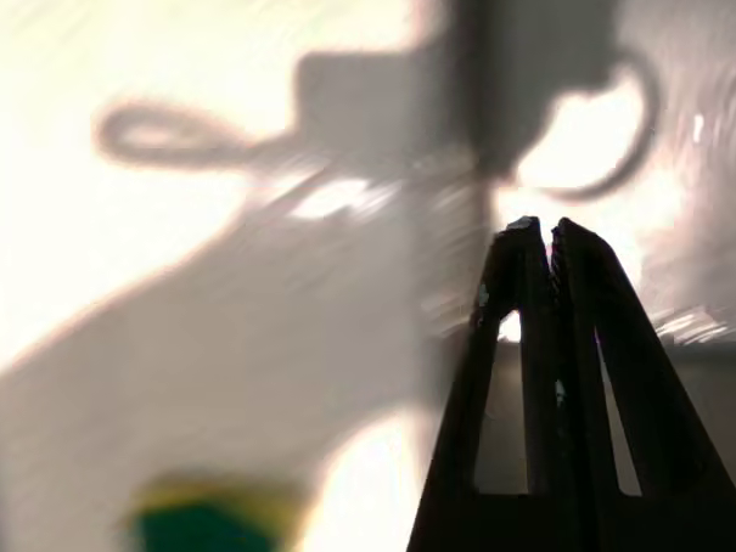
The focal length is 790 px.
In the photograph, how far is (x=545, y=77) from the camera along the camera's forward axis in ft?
1.372

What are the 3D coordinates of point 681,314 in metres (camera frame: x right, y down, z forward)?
(0.178, 0.022, 0.429)

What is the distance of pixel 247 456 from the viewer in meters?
0.266

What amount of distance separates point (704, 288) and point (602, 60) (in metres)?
0.140

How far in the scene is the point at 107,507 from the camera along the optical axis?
280mm

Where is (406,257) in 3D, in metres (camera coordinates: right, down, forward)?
(0.013, -0.006, 0.248)

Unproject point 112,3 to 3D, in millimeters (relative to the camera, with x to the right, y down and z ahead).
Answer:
(-68, -74, 228)

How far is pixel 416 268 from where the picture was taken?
0.248 meters

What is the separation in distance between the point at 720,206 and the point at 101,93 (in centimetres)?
32.8

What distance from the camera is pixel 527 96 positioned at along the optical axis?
42.0cm

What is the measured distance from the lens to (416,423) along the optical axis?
0.845ft

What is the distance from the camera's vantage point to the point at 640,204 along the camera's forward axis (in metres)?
0.426

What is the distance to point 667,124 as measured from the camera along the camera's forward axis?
0.418 meters

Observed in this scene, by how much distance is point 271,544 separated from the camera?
0.834 ft
